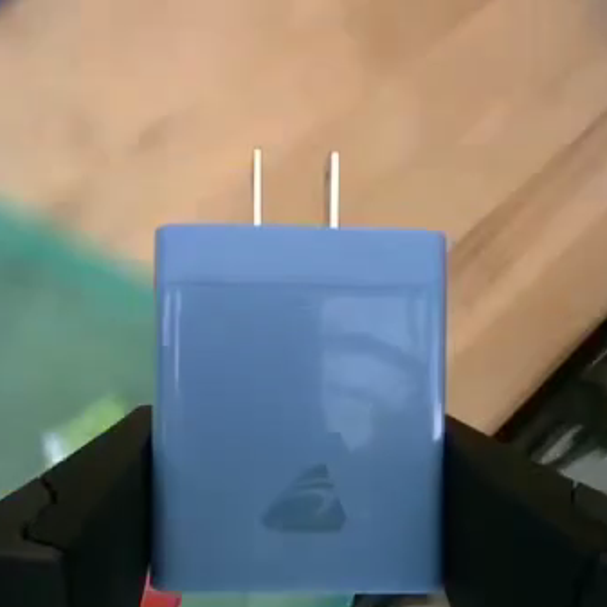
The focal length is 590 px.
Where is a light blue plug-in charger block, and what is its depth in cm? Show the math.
Pixel: (299, 413)
Endpoints: (296, 589), (301, 227)
Size in the image = √((301 - 296)² + (589 - 227)²) = 362 px
Physical size ≈ 5.2 cm
Depth = focal length · physical size / size in the image = 590 · 5.2 / 362 = 8.5 cm
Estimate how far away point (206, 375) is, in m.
0.083
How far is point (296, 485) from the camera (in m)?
0.082
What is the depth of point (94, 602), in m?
0.069
